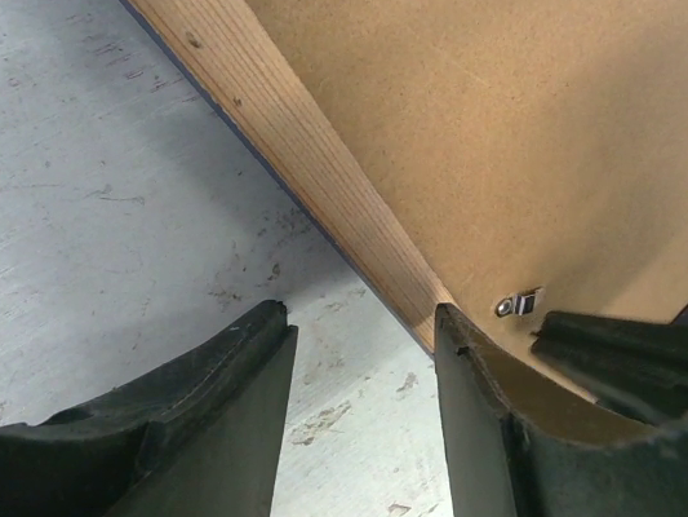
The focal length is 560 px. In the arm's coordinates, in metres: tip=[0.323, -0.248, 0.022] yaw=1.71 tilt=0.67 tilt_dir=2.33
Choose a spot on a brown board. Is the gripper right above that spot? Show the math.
Brown board: at (542, 106)
Where the gripper would land: (334, 288)
Offset right in the picture: about 0.062 m
Offset up in the picture: about 0.046 m
Picture right, in the arm's axes = (cos(yaw), sin(yaw)) = (cos(1.71), sin(1.71)) = (-0.139, 0.990)
Picture up, in the arm's axes = (-sin(yaw), cos(yaw)) = (-0.990, -0.139)
Move = offset right * picture right + offset up * picture up = 0.062 * (-0.139, 0.990) + 0.046 * (-0.990, -0.139) = (-0.054, 0.055) m
Target = tip + move = (0.323, -0.248) + (-0.054, 0.055) = (0.269, -0.193) m
Length of the move = sqrt((-0.054)^2 + 0.055^2) = 0.077 m
Lined up (within 0.02 m)? 0.077 >= 0.02, so no
